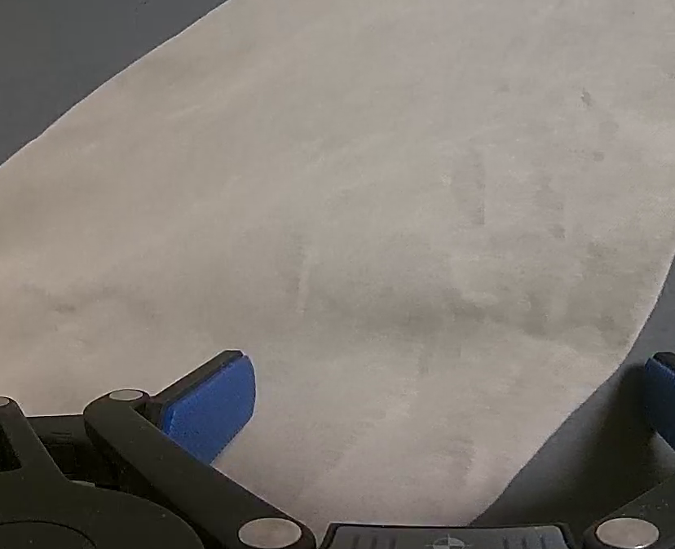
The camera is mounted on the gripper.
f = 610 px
the point at <117, 202> to the point at <264, 326> depth separation (mm): 29
the point at <90, 144> to the point at <479, 134> depth separation (mm): 34
estimated depth of the point at <261, 394> (mm): 146
